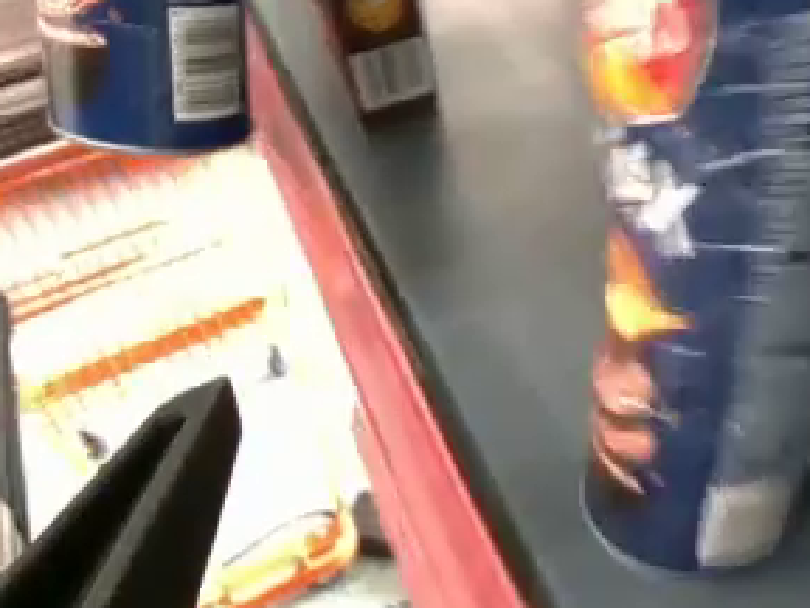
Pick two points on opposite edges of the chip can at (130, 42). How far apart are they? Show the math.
Physical span ≈ 6.2 cm
Endpoints: (43, 47), (243, 36)
Span in the image = sqrt((243 - 43)^2 + (47 - 36)^2) = 200 px
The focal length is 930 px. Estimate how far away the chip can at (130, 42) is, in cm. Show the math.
Distance = focal length * physical span / span in the image = 930 * 6.2 / 200 = 28.8 cm
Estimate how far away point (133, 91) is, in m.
0.298
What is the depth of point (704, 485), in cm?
24.5
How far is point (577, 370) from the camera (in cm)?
35.5
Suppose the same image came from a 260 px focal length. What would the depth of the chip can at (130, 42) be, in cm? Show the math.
Distance = focal length * physical span / span in the image = 260 * 6.2 / 200 = 8.1 cm
